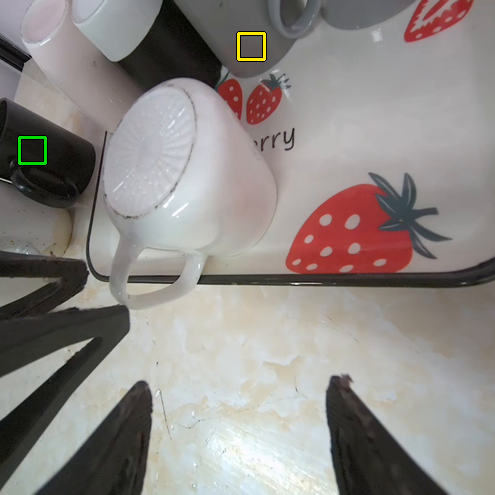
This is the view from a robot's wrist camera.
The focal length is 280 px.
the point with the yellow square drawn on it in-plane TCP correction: Right: 1.4 cm, up: 11.3 cm.
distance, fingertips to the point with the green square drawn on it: 33.4 cm.
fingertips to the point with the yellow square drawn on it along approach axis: 19.0 cm.
